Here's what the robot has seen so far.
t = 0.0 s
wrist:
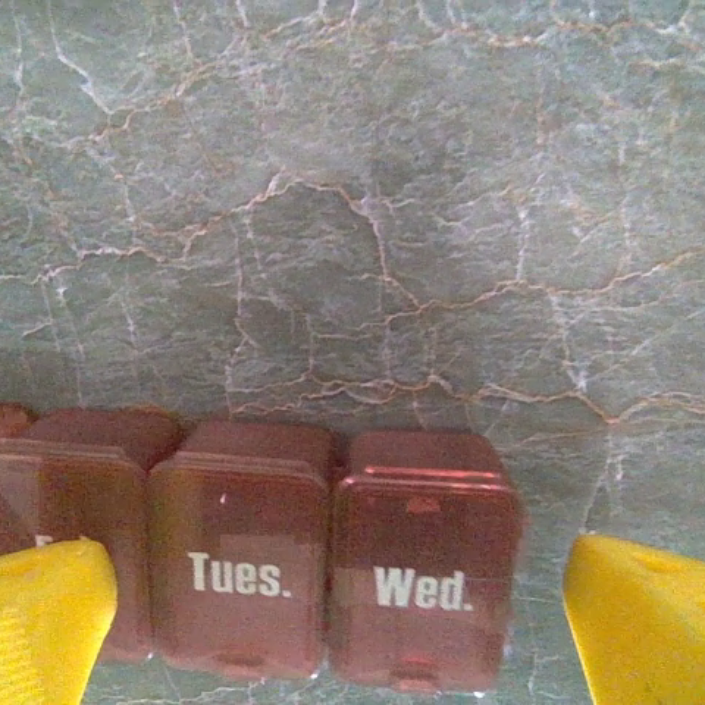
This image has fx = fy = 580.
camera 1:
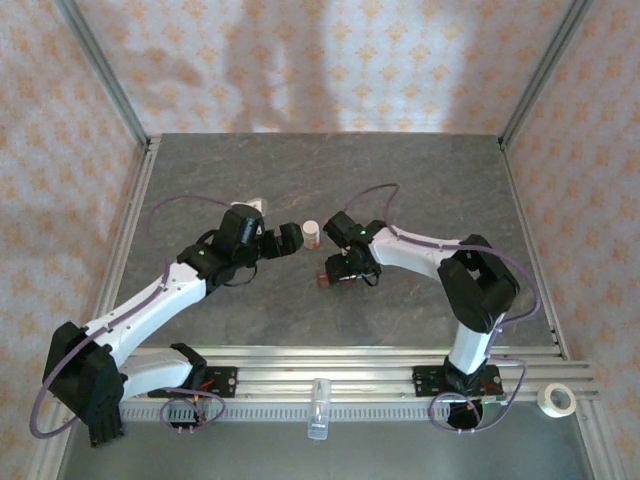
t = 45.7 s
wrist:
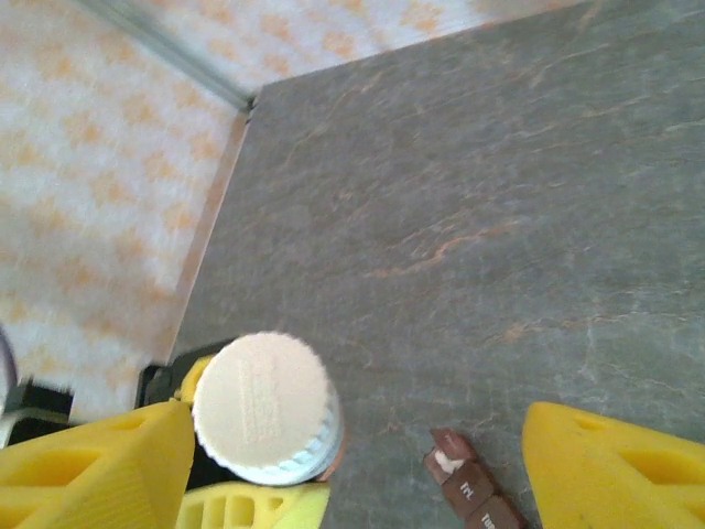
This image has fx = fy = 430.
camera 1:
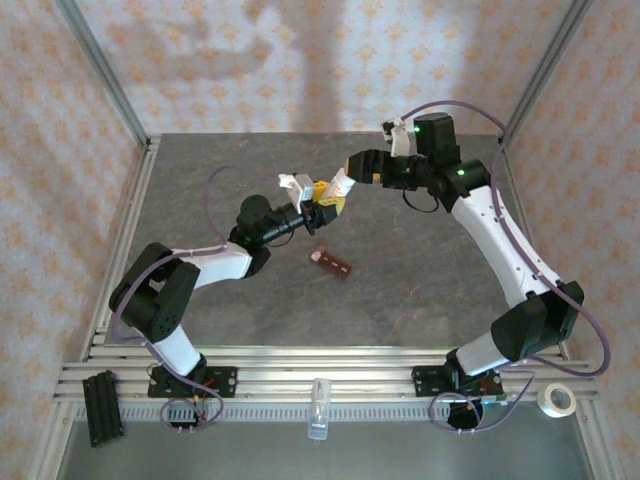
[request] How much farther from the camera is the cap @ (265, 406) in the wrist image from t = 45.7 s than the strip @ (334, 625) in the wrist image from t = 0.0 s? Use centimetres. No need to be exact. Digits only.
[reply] 4
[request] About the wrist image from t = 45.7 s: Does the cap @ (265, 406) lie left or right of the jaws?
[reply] left
